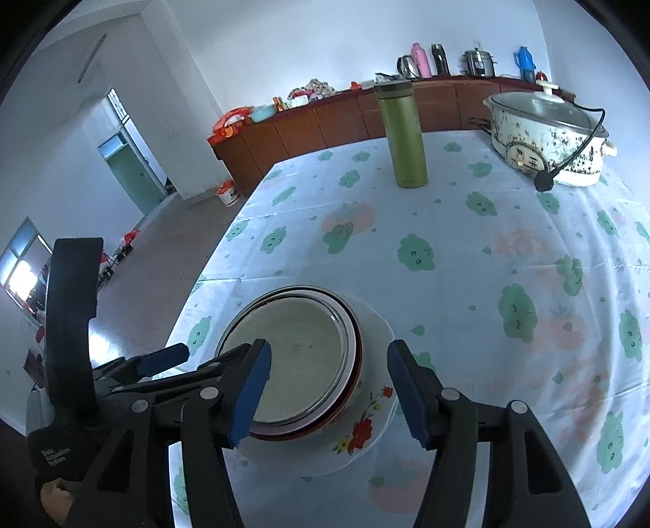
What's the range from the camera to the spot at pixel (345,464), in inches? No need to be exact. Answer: 6
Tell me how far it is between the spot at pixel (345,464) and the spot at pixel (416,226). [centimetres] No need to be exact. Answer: 30
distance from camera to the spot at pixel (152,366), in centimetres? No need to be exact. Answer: 16
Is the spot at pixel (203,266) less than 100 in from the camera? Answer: Yes.
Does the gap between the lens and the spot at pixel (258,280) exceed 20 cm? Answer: Yes.
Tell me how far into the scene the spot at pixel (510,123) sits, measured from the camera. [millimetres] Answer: 289
